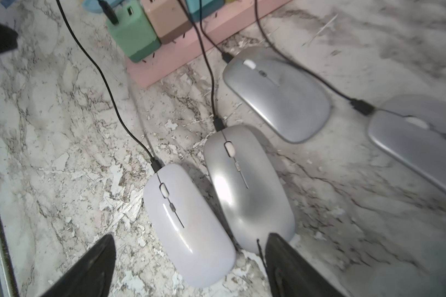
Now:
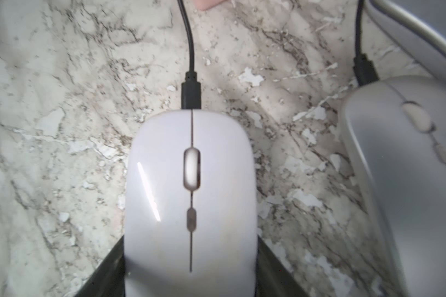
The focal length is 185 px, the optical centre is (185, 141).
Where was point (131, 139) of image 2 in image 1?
[107, 167]
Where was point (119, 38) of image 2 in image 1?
[100, 107]
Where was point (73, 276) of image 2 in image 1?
[73, 256]
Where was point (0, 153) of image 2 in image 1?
[30, 184]
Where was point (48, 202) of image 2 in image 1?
[59, 212]
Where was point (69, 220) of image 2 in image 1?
[71, 221]
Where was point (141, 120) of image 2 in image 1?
[112, 155]
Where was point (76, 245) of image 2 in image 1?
[75, 236]
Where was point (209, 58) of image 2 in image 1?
[149, 115]
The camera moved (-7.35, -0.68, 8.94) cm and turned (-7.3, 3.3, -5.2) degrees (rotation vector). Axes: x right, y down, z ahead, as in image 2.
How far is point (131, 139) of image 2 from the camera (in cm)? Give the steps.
In image 1: (107, 167)
Lens distortion: small
Without the rotation = (107, 167) rotated by (7.3, -3.3, 5.2) degrees = (94, 136)
Parallax in x = 94 - 131 = -37 px
Pixels from centre = 94 - 185 = -91 px
Depth = (focal length * move right - pixels from centre * move ahead) / parallax = (185 * (-7.35) - (-91) * 8.94) / (-37) = (-1359.75 - (-813.54)) / (-37) = -546.21 / (-37) = 14.8 cm
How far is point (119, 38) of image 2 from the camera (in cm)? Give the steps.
In image 1: (100, 107)
Lens distortion: small, but non-square pixels can throw off triangulation
Depth ~ 15.8 cm
